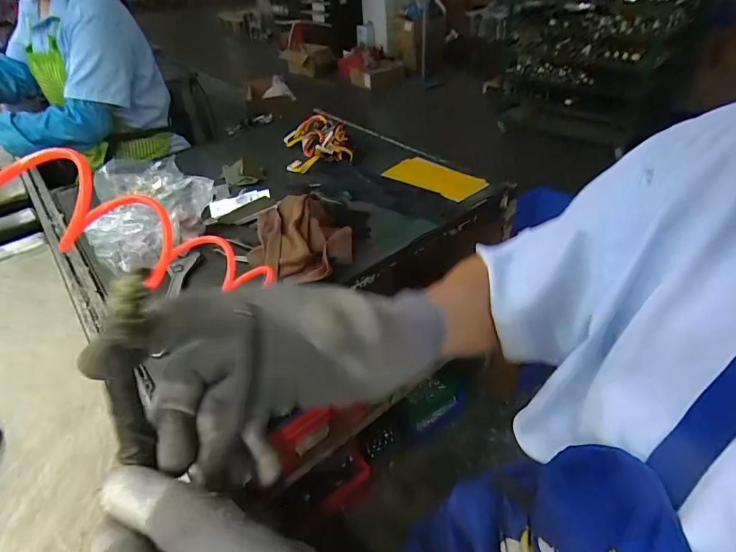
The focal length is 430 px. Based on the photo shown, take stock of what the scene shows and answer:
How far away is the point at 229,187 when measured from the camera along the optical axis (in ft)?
3.370

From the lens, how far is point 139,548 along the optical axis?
0.151 m

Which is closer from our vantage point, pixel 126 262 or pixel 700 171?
pixel 700 171

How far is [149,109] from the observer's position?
131.9 centimetres

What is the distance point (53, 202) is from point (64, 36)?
1.459 ft

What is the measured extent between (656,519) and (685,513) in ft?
0.070

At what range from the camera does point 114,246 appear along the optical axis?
0.713 meters

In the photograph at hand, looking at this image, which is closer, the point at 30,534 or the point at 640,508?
the point at 640,508

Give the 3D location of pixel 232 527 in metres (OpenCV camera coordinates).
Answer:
(-0.048, 0.089, 0.150)

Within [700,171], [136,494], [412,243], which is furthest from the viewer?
[412,243]

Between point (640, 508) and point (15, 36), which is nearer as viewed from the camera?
point (640, 508)

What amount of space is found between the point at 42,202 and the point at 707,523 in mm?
1301

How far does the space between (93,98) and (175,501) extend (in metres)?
1.315

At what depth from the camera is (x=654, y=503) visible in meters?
0.221

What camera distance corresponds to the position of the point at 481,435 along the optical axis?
4.232 feet

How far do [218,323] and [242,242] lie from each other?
2.097ft

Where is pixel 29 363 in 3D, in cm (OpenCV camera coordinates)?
(-50.8, 13.1, 63.8)

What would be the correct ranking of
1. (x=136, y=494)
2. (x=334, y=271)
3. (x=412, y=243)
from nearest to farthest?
1. (x=136, y=494)
2. (x=334, y=271)
3. (x=412, y=243)

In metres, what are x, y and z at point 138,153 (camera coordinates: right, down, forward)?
(-0.754, -0.402, 1.394)

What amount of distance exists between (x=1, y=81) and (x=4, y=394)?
116.2 cm

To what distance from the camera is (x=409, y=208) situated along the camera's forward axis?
34.75 inches

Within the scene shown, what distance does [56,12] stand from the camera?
111.1 cm

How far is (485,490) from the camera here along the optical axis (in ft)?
1.658
